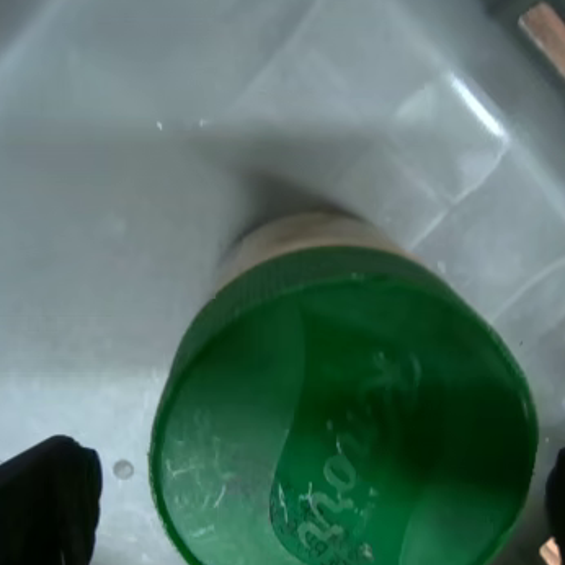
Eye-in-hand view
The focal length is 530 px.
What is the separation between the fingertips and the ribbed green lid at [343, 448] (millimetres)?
around 11mm
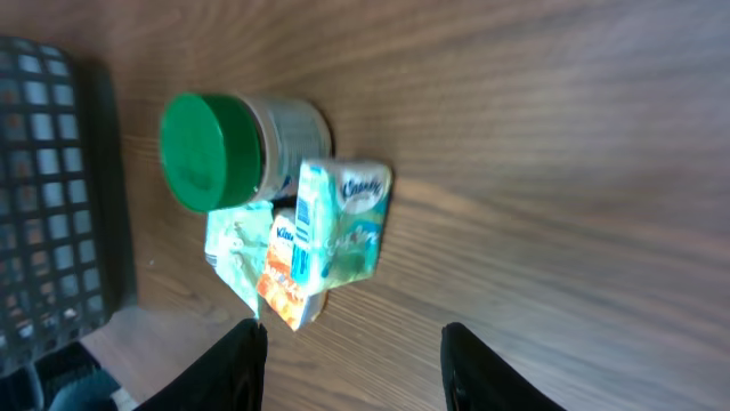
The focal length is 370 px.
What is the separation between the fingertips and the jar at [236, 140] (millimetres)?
around 129mm
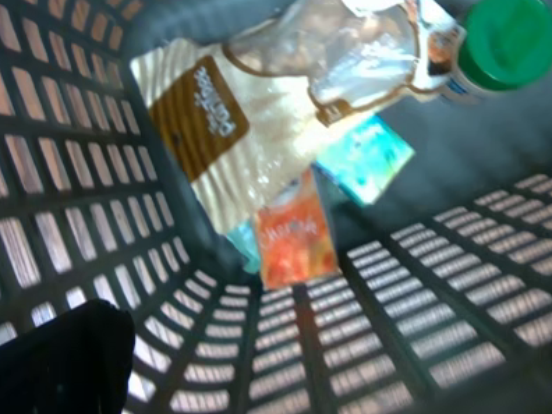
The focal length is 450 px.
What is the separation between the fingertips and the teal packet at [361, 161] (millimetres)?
around 220mm
